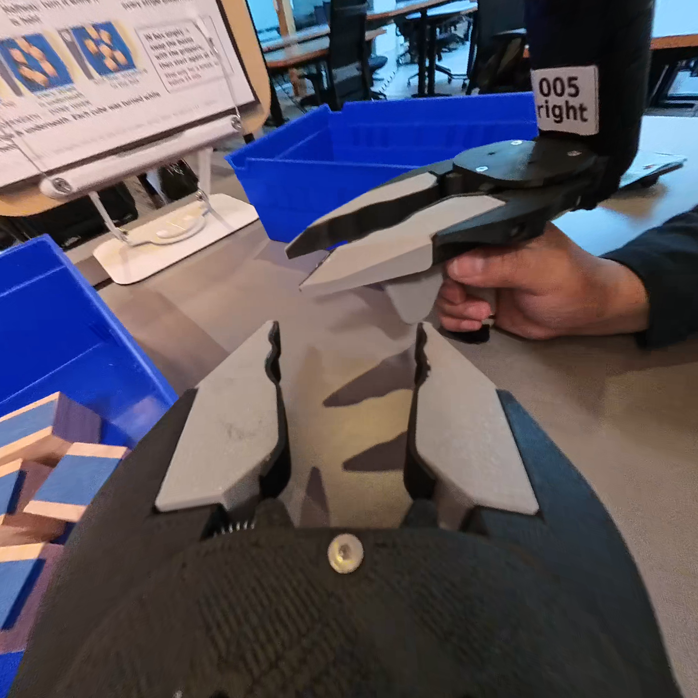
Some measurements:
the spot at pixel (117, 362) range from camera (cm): 28
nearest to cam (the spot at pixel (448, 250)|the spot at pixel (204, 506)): spot at pixel (204, 506)
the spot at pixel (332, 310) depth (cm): 29
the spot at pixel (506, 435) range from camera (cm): 8
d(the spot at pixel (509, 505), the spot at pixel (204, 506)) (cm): 6
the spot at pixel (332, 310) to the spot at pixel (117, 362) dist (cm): 21
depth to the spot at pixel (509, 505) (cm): 6
